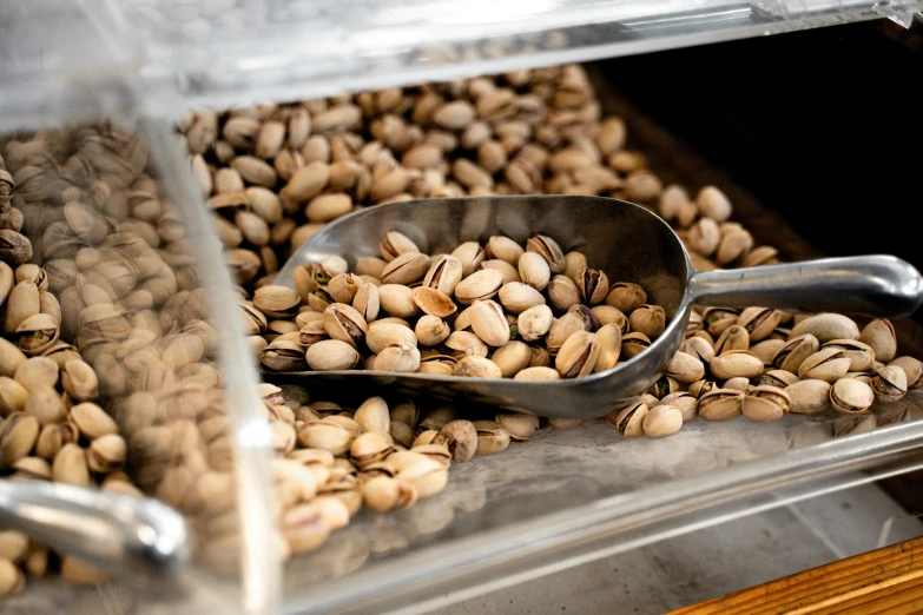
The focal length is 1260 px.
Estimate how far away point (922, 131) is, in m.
0.43
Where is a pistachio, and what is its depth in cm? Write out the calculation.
Position in the image: (826, 328)
Endpoints: (792, 328), (858, 328)
Apparent span = 858 - 792 = 66 px
Physical span ~ 2.1 cm
Depth = focal length * physical span / apparent span = 1260 * 2.1 / 66 = 40.1 cm
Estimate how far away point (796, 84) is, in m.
0.48
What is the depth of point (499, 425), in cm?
36.6
